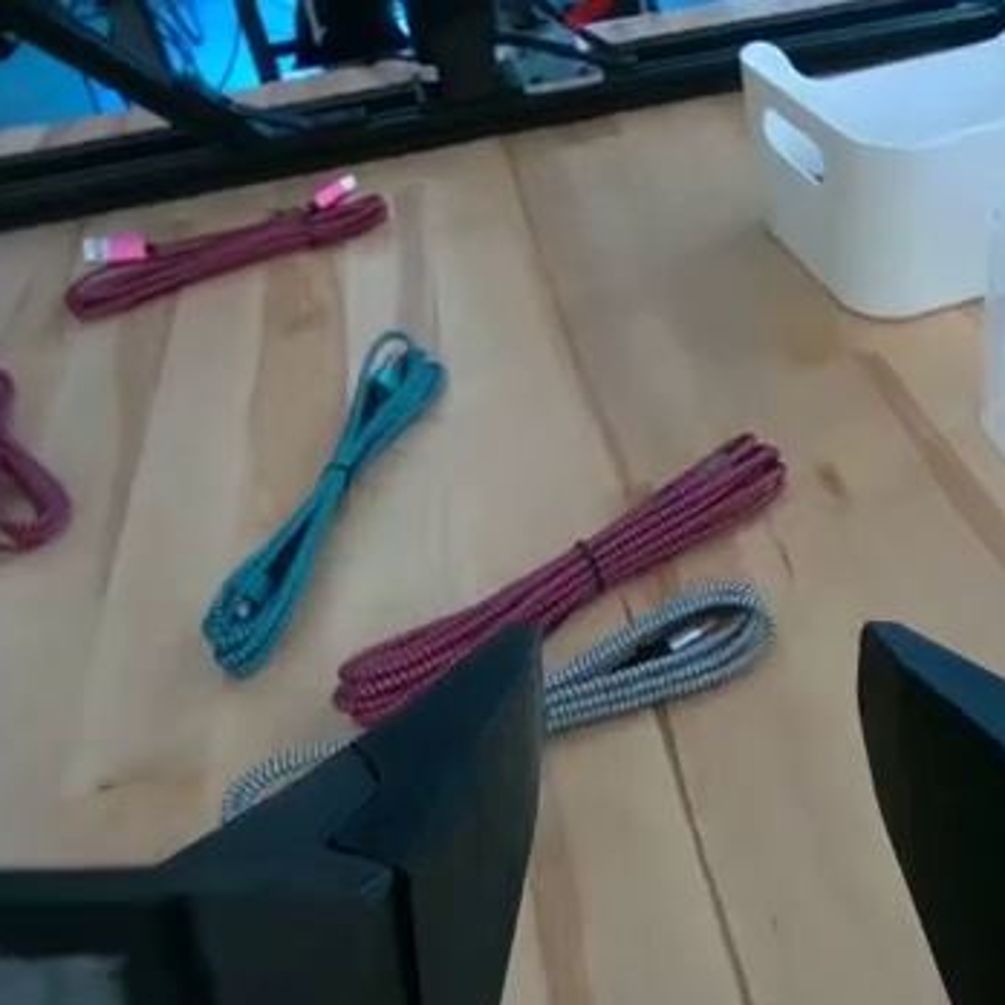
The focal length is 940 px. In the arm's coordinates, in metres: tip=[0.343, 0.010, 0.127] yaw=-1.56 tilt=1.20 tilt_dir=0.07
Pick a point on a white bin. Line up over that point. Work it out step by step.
White bin: pixel (905, 200)
Going straight down, the gripper lands: below the picture
Offset right in the picture ≈ 0.082 m
Offset up in the picture ≈ 0.277 m
Picture right, in the arm's axes = (cos(yaw), sin(yaw)) = (cos(-1.56), sin(-1.56)) = (0.011, -1.000)
Picture up, in the arm's axes = (-sin(yaw), cos(yaw)) = (1.000, 0.011)
Move = offset right * picture right + offset up * picture up = 0.082 * (0.011, -1.000) + 0.277 * (1.000, 0.011) = (0.278, -0.079) m
Target = tip + move = (0.343, 0.010) + (0.278, -0.079) = (0.621, -0.069) m
Distance to move = sqrt(0.278^2 + (-0.079)^2) = 0.289 m
Lined up already (within 0.02 m)? 0.289 >= 0.02, so no
